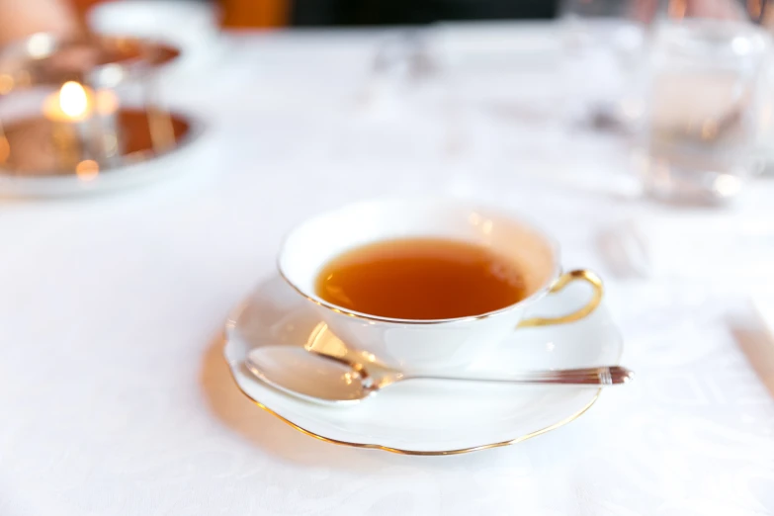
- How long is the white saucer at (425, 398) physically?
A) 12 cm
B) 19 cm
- A)
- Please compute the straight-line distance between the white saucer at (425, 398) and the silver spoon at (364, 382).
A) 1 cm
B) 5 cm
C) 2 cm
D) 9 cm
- C)
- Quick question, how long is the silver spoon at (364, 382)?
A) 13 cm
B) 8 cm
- A)
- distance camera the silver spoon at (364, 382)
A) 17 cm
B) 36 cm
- B)
